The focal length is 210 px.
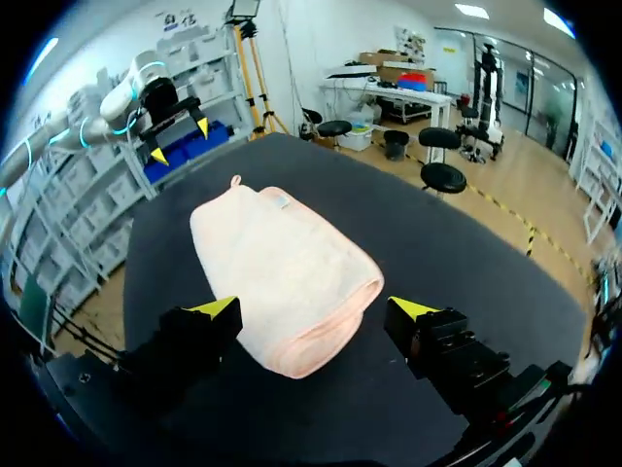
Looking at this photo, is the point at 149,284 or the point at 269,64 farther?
the point at 269,64

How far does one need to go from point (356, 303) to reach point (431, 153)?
166.8 centimetres

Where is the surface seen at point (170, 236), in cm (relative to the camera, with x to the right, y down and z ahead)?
(-38.7, 1.4, 44.6)

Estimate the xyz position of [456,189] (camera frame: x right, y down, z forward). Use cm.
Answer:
(81.6, -24.7, 96.9)

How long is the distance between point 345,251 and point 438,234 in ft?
0.542

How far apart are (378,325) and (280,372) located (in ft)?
0.415

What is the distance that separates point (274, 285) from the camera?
25.7 cm

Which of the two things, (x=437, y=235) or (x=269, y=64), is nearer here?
(x=437, y=235)

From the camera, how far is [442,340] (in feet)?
0.185

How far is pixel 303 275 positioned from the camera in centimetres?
26.3

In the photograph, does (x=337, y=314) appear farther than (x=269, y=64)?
No

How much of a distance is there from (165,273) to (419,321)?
47.3 centimetres

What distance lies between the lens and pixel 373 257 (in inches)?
11.65

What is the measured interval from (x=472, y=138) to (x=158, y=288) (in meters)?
2.945

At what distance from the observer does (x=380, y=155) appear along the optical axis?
1964 mm

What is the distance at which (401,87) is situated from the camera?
4.768 ft

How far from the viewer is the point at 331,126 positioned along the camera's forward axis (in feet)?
5.037

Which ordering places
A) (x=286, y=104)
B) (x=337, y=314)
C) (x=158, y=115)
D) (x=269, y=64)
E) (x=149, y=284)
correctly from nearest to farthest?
(x=337, y=314)
(x=158, y=115)
(x=149, y=284)
(x=269, y=64)
(x=286, y=104)

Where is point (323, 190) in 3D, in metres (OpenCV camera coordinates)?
(0.016, -0.091, 0.445)

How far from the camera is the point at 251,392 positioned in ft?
0.601

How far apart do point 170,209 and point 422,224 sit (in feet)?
2.334

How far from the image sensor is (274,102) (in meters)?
1.922

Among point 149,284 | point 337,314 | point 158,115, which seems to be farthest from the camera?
point 149,284
